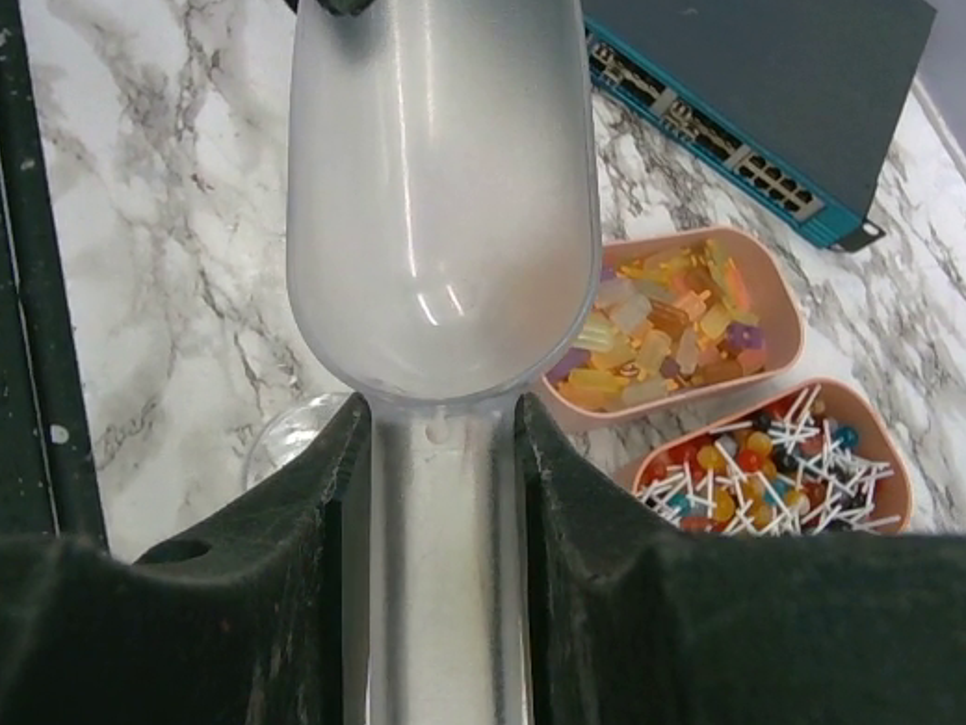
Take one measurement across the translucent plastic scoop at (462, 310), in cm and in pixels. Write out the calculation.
True span ≈ 5.5 cm
Edges: (294, 310), (586, 310)
Apparent span = 586 − 294 = 292 px
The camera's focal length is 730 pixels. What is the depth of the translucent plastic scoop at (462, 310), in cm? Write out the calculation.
Depth = focal length × true span ÷ apparent span = 730 × 5.5 ÷ 292 = 13.8 cm
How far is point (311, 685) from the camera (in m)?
0.069
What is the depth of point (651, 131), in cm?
54.2
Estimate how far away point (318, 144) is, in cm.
14.5
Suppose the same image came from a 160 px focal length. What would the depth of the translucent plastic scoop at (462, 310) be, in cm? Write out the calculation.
Depth = focal length × true span ÷ apparent span = 160 × 5.5 ÷ 292 = 3.0 cm
